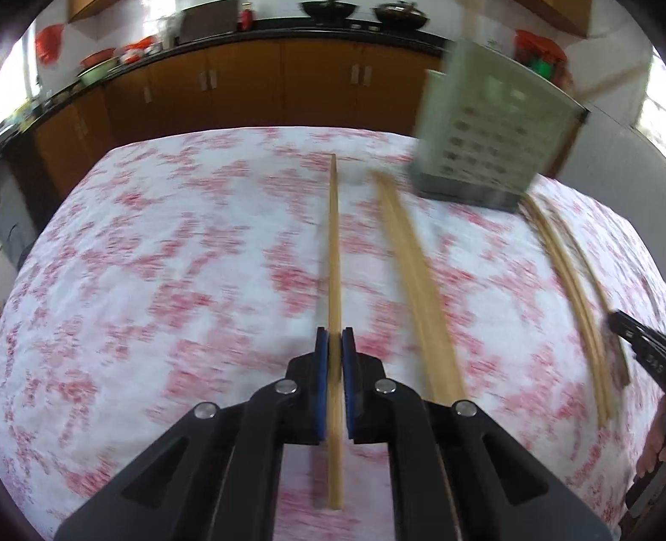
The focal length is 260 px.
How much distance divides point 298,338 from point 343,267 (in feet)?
0.174

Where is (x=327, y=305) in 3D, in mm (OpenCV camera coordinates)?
(-3, 19, 142)

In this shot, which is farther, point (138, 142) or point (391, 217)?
point (138, 142)

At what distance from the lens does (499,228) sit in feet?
0.661

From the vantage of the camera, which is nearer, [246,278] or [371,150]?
[246,278]

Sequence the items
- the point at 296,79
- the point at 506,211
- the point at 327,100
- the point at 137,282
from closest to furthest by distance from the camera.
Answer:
1. the point at 137,282
2. the point at 506,211
3. the point at 296,79
4. the point at 327,100

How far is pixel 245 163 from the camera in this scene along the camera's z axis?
0.225m

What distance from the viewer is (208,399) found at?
10.4cm

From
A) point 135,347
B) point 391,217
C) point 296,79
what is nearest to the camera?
point 135,347

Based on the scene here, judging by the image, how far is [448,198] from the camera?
21.3cm

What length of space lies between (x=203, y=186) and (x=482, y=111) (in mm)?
234

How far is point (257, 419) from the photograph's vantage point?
0.204ft

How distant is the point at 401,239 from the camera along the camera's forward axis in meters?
0.176

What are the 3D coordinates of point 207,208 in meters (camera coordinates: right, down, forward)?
(-0.098, -0.048, 0.183)

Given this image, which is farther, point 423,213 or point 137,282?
point 423,213

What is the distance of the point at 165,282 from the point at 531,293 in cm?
25.9

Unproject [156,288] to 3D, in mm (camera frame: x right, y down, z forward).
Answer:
(-111, 11, 136)

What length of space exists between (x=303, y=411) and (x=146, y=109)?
168.7 centimetres

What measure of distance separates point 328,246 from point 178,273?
99mm

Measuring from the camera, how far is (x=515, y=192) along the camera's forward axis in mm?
203

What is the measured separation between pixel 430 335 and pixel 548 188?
35.9 cm

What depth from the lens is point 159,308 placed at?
0.423ft

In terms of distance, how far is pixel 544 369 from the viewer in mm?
121
